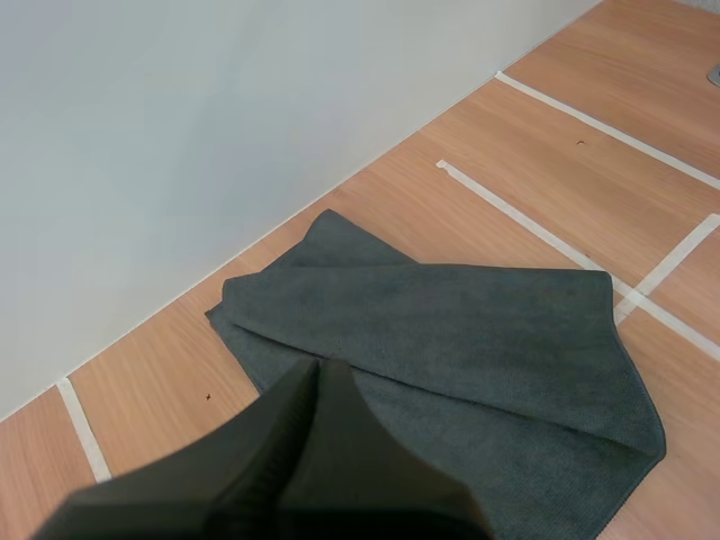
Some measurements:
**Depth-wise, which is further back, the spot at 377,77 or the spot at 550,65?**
the spot at 550,65

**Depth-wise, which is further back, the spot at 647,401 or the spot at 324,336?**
the spot at 324,336

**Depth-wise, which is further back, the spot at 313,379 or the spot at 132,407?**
the spot at 132,407

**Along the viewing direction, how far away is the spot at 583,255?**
413 mm

